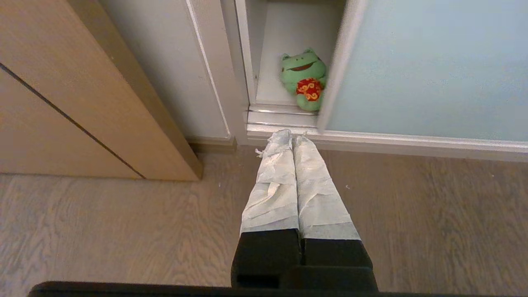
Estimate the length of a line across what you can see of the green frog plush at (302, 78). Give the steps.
Actual size ~ 17.0 cm
Edges: (300, 108), (305, 50)
Size in the image = sqrt((305 - 300)**2 + (108 - 50)**2) = 58 px
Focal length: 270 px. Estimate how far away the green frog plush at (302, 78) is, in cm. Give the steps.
Distance from the camera = focal length * actual size / size in the image = 270 * 17.0 / 58 = 79.1 cm
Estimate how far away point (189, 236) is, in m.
0.701
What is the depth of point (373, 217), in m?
0.709
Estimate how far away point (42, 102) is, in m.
0.404
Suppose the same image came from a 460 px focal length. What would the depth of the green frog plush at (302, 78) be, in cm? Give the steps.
Distance from the camera = focal length * actual size / size in the image = 460 * 17.0 / 58 = 134.8 cm
